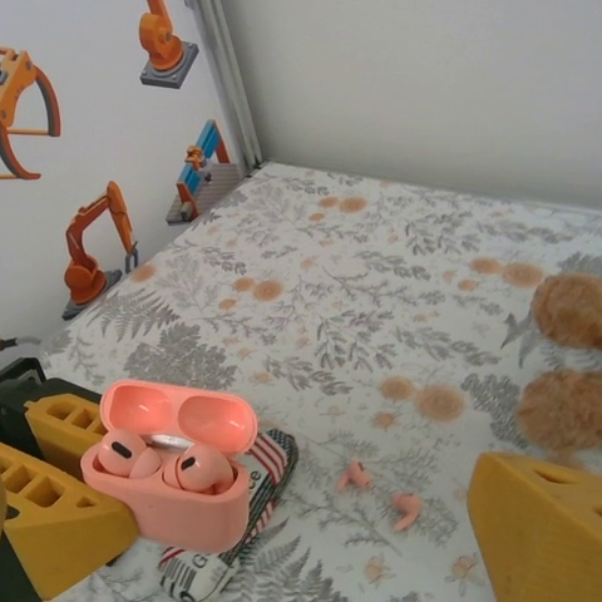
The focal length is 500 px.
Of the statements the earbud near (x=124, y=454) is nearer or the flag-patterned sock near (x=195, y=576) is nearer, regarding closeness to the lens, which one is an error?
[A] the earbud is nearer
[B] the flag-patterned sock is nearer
B
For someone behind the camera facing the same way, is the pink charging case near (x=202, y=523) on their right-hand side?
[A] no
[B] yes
A
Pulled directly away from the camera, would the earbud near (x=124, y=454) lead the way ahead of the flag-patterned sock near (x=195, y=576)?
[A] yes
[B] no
B
